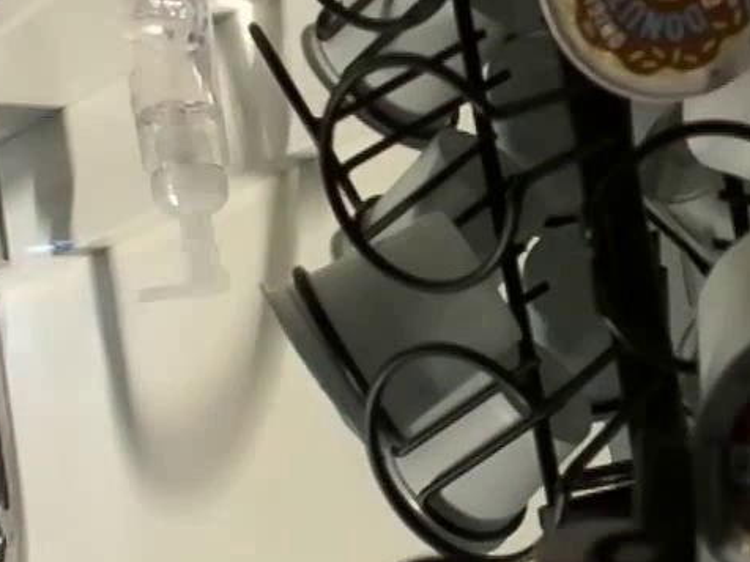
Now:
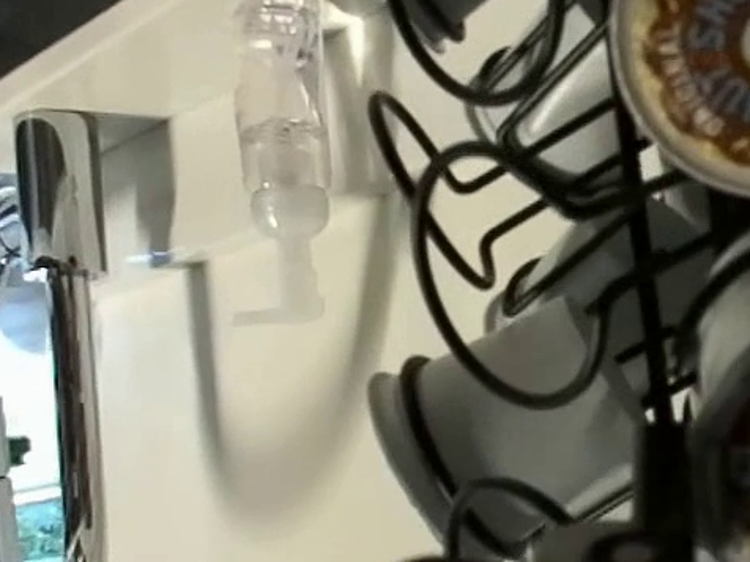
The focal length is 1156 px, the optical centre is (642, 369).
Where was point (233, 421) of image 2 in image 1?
[146, 397]
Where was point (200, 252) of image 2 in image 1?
[103, 238]
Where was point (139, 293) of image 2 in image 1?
[42, 283]
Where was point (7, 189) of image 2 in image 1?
out of view
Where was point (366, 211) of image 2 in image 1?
[265, 188]
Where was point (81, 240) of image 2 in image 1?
out of view
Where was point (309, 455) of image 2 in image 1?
[225, 423]
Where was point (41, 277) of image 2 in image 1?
out of view
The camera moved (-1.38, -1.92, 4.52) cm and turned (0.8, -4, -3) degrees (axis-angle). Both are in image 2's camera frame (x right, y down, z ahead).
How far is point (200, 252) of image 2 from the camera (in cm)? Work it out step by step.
Same point in image 1: (103, 238)
Lens distortion: small
With the camera's turn undone = (103, 238) rotated by (-0.8, 4, 3) degrees = (206, 233)
Disparity in y = 233 - 252 = -19 px
Pixels from centre = 233 - 369 = -136 px
Depth = (focal length * move down - pixels from centre * move ahead) / disparity = (1156 * (-1.92) - (-136) * 4.52) / (-19) = (-2219.52 - (-614.72)) / (-19) = -1604.8 / (-19) = 84.5 cm
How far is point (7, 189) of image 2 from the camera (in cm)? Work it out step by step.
Same point in image 1: out of view, so can't triangulate
Estimated depth ~ 86.5 cm
